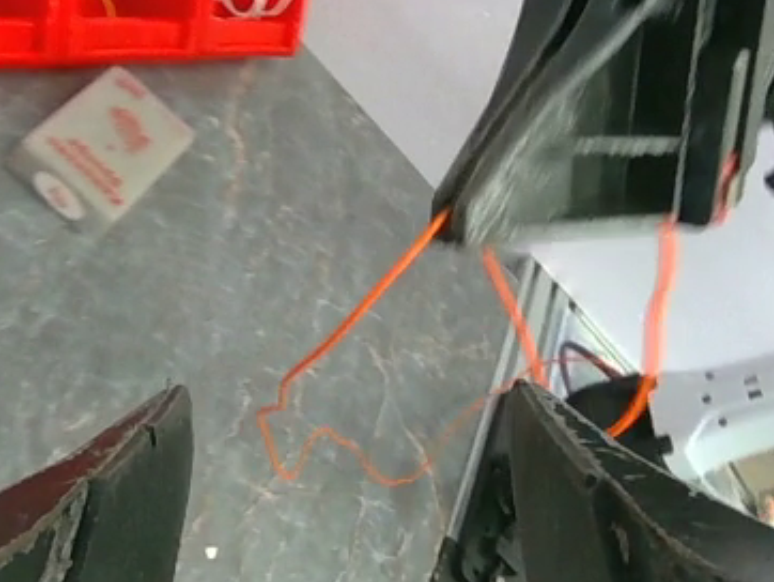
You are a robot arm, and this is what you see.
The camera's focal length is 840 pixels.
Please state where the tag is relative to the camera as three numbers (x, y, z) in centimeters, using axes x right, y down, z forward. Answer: (-15.4, -8.9, 50.8)
